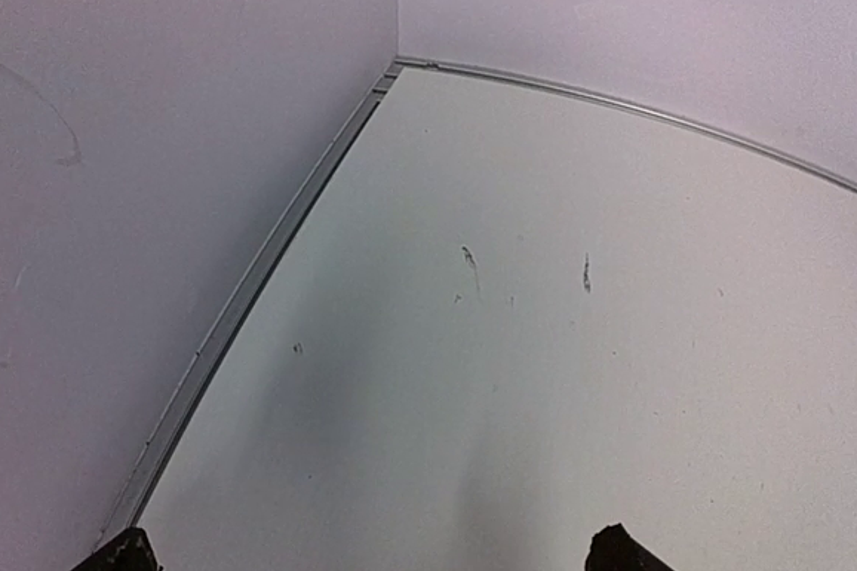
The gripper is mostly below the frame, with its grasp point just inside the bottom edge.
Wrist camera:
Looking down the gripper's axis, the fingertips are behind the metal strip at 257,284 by seventeen centimetres.
